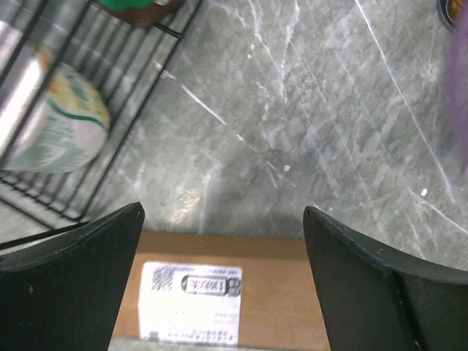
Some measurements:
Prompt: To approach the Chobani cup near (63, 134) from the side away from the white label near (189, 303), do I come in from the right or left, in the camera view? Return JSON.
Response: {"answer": "left"}

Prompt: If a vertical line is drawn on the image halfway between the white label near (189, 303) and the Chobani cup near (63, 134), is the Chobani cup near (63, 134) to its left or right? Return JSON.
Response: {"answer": "left"}

